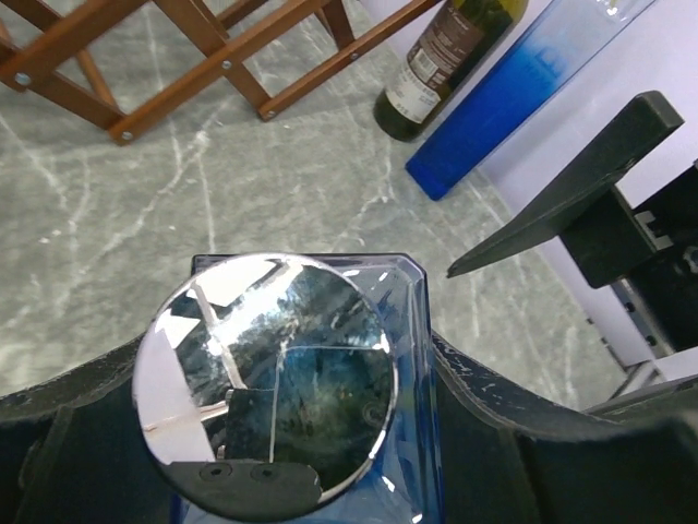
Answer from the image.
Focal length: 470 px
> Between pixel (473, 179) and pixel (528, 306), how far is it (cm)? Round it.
~19 centimetres
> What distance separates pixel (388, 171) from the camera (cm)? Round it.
Close to 56 centimetres.
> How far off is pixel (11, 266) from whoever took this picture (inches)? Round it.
12 inches or so.
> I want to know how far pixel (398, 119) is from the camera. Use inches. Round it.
The depth is 23 inches.
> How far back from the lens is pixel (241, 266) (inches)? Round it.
Roughly 4 inches.
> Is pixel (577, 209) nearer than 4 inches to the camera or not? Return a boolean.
False
